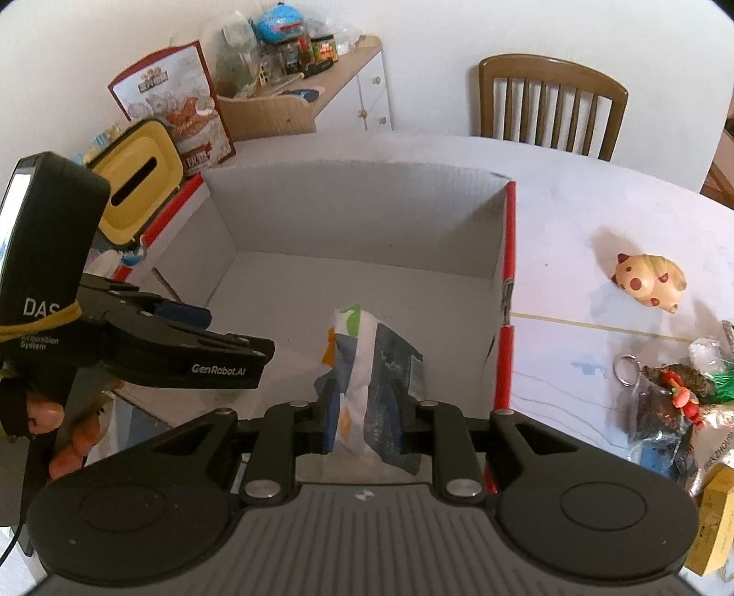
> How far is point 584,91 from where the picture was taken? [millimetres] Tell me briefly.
Depth: 665 millimeters.
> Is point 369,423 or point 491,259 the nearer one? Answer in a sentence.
The nearer one is point 369,423.
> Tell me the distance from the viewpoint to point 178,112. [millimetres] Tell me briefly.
Estimated at 414 millimeters.
